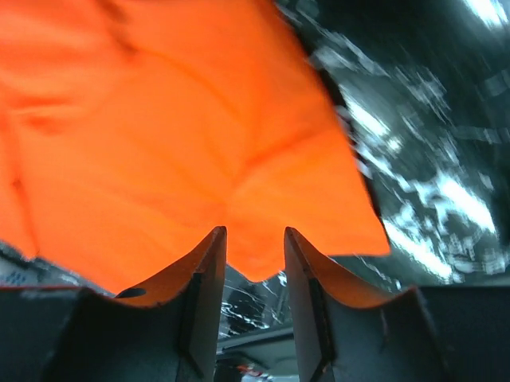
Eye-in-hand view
end effector to the orange fabric at pixel <162, 121> axial:
103 mm
lateral correction for the orange fabric at pixel <162, 121>:
left
